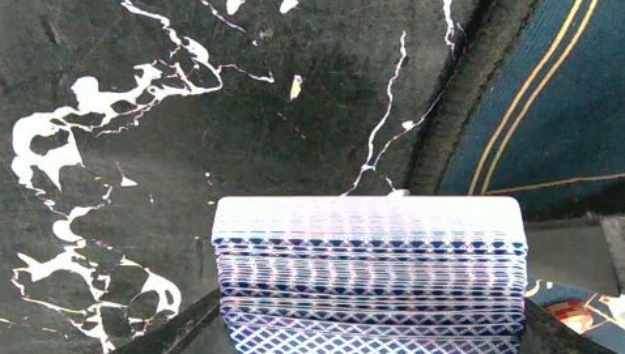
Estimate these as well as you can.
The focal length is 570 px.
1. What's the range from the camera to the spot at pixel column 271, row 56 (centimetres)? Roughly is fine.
15
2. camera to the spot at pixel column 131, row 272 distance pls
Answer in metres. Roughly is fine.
0.20
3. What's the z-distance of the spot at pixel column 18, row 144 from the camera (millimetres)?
154
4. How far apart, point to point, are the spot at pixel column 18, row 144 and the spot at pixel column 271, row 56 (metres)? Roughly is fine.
0.07
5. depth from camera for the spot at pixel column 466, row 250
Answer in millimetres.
106
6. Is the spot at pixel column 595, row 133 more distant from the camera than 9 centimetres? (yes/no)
yes
